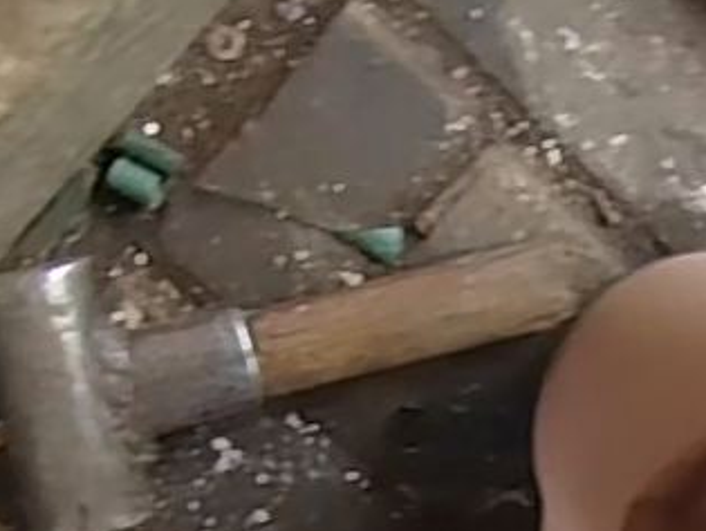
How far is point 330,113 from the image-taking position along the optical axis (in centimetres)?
44.6

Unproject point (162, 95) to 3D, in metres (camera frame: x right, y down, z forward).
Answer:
(-0.067, -0.060, 0.442)

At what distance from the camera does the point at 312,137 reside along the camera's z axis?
44.5 centimetres

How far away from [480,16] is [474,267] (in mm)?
91

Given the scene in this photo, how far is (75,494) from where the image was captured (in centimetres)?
40.3

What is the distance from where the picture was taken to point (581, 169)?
1.509 ft

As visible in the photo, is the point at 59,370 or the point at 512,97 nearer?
the point at 59,370

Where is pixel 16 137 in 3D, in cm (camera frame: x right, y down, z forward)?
(-7.9, -3.0, 29.9)

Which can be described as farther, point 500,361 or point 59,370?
point 500,361

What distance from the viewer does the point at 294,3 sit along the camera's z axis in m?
0.445

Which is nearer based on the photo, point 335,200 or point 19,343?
point 19,343

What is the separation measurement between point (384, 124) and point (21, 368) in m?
0.151

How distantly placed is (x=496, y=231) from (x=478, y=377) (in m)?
0.053

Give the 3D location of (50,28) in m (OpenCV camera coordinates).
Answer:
(-0.064, -0.050, 0.268)

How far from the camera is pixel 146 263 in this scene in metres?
0.442

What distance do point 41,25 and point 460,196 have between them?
0.214 metres

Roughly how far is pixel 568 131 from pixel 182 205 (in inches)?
5.56

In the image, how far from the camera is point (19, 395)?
401 millimetres

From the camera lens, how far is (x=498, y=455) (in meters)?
0.452

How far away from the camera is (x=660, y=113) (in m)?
0.460

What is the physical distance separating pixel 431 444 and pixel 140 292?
117 millimetres
